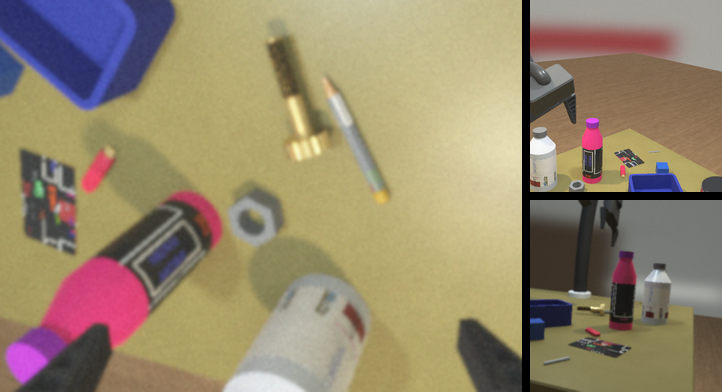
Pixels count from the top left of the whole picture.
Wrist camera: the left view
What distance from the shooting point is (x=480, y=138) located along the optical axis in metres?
0.307

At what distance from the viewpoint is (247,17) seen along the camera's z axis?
33.2cm

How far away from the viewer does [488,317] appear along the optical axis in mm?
353

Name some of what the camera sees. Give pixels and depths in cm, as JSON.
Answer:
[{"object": "nut", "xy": [249, 225], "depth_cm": 38.8}, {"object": "pencil", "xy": [355, 143], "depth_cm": 33.0}, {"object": "bottle", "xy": [292, 380], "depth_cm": 30.6}, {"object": "bolt", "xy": [304, 135], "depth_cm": 32.9}]

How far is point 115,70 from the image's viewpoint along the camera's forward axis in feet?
1.099

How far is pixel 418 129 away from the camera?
31.9cm

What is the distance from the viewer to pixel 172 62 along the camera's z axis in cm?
36.7

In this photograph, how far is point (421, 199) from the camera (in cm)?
33.7
